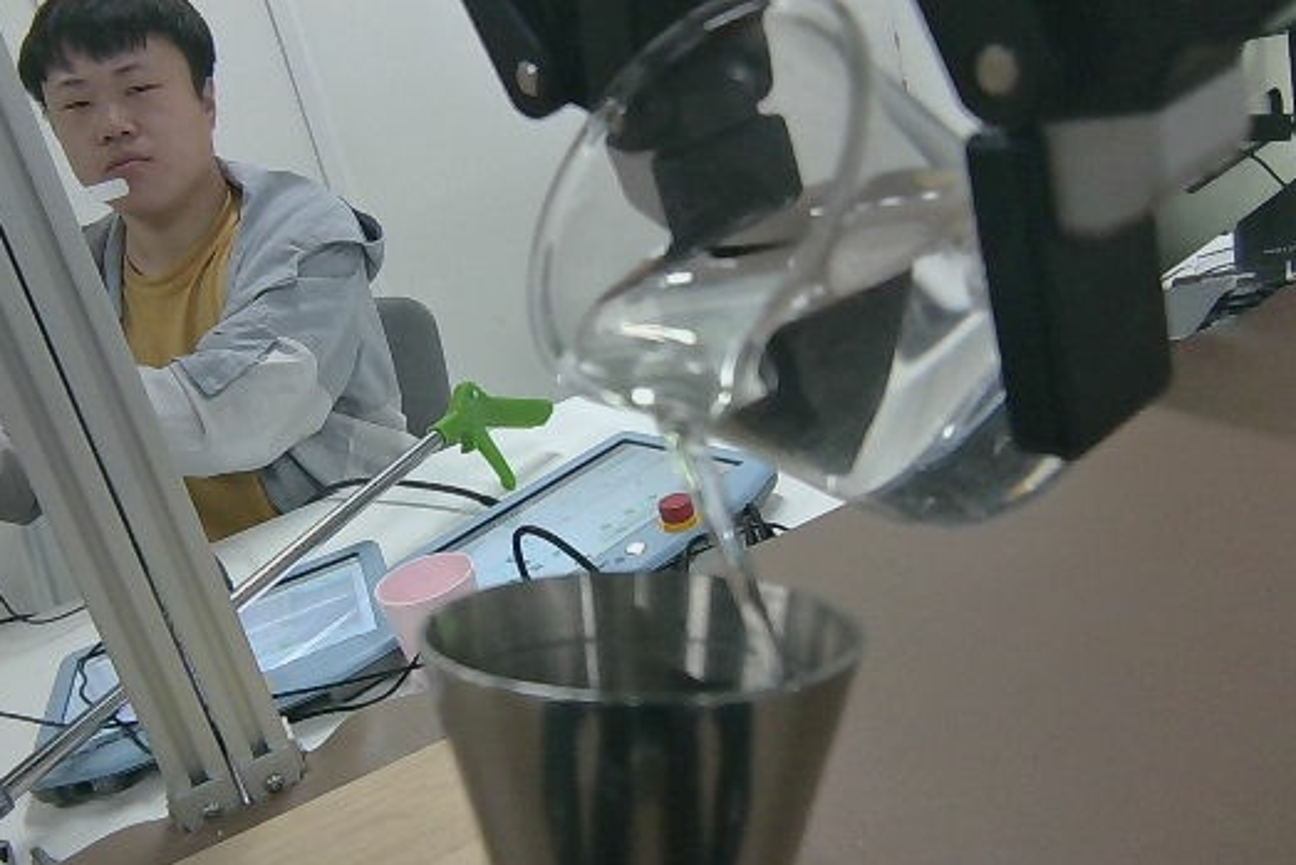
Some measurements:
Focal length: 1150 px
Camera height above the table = 337 millimeters.
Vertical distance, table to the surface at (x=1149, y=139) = 307 millimeters.
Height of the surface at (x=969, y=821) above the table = 0 millimeters.
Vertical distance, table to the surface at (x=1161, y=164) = 303 millimeters.
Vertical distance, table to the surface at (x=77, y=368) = 243 millimeters.
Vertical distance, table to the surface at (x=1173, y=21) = 320 millimeters.
